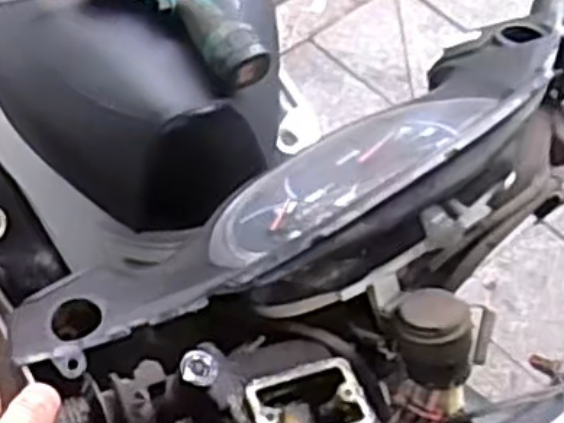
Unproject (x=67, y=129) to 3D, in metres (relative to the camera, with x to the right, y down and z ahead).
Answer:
(-0.227, -0.087, 0.899)

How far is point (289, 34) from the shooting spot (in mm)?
1872

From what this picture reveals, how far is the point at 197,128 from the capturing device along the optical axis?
89.2 cm

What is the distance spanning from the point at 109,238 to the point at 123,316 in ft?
2.037

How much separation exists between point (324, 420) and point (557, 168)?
0.275m

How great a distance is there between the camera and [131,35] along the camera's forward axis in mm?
901

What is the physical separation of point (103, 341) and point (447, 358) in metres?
0.176

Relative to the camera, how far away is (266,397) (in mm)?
427

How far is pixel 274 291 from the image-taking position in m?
0.470

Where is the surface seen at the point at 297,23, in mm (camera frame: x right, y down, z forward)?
(28, -400, 1889)

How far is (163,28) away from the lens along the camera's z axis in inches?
35.46

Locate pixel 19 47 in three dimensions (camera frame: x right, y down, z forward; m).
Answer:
(-0.285, -0.181, 0.913)

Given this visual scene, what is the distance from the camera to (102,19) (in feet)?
2.979

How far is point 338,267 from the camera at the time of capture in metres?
0.466

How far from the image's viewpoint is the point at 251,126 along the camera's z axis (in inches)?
35.44
